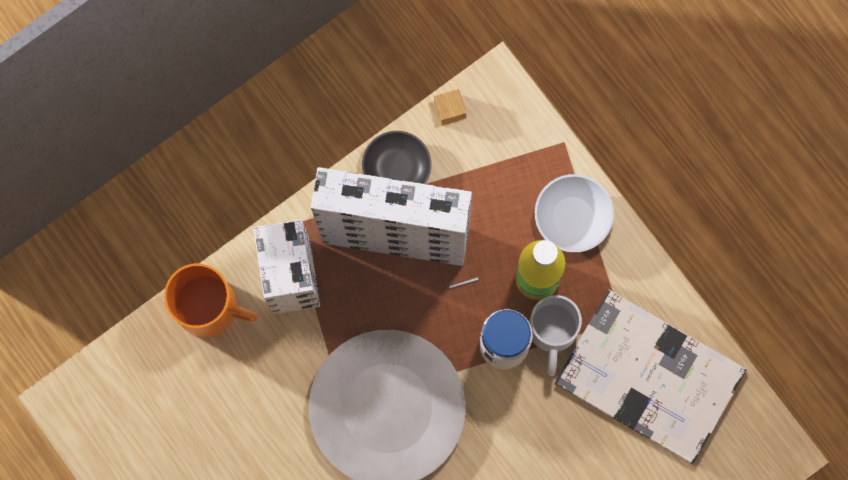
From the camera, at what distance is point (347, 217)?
2.696m

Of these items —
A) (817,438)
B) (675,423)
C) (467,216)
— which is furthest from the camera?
(817,438)

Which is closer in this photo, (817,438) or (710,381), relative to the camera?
(710,381)

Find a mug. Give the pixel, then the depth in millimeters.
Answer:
(203, 301), 2938 millimeters

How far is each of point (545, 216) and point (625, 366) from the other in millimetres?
230

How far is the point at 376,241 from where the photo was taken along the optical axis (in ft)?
9.361

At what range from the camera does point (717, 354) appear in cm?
290.5

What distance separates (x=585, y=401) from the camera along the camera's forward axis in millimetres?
2913

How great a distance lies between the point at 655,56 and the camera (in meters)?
3.704

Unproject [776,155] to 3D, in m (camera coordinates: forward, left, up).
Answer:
(3.675, -0.598, 0.143)

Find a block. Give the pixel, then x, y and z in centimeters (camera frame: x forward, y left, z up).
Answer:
(450,107), at (294.4, -3.6, 18.0)

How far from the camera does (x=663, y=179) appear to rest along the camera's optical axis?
367.1 cm

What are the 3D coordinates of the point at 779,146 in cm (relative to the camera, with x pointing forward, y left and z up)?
(367.8, -60.3, 15.9)

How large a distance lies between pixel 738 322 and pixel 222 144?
922 mm

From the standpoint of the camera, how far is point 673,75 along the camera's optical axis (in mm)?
3699

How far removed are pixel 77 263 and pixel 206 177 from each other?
0.261 metres

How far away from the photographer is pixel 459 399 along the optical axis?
9.516 feet

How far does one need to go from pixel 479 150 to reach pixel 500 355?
33.1 cm

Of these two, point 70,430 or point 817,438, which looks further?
point 817,438
